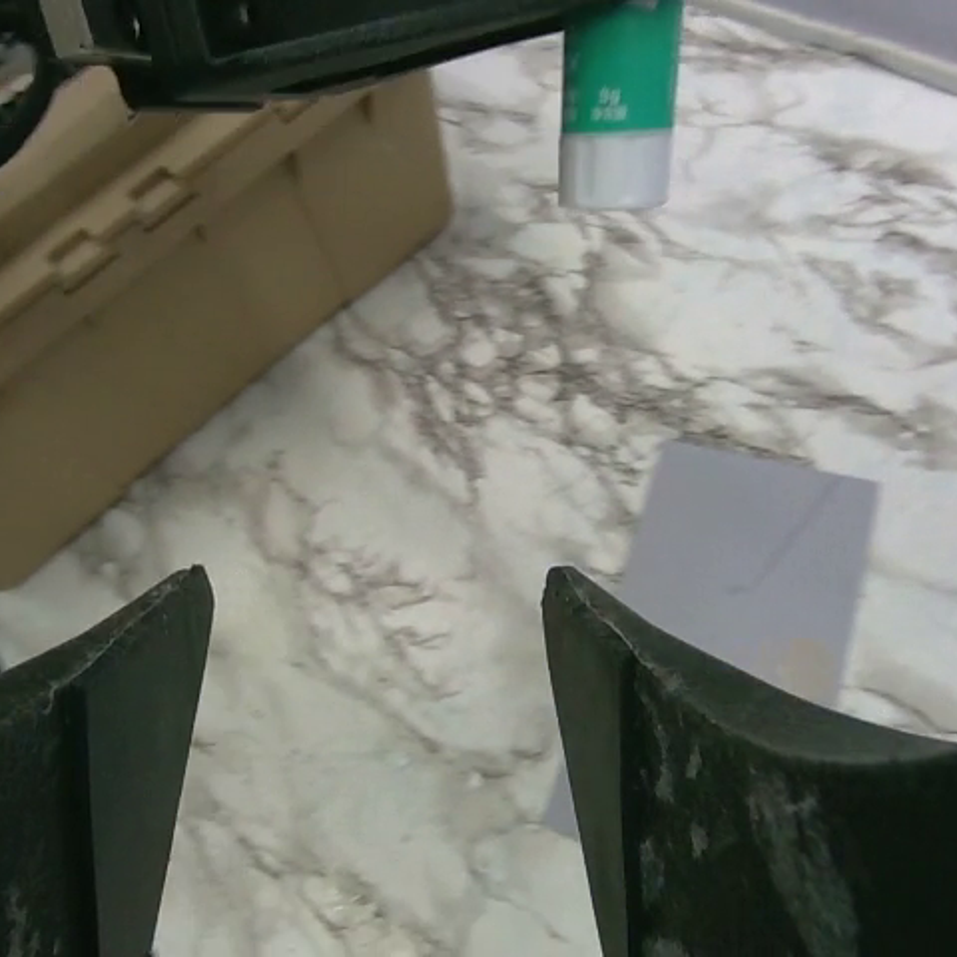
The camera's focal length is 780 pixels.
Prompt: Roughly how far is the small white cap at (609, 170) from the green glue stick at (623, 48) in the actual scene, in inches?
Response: Approximately 0.7 in.

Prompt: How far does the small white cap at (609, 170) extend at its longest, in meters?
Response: Around 0.018 m long.

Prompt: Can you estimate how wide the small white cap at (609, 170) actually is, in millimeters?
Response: Around 12 mm, I'd say.

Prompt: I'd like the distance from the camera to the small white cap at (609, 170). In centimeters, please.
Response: 13.0 cm or so.

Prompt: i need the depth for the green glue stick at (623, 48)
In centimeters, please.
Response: It's 12.3 cm away.

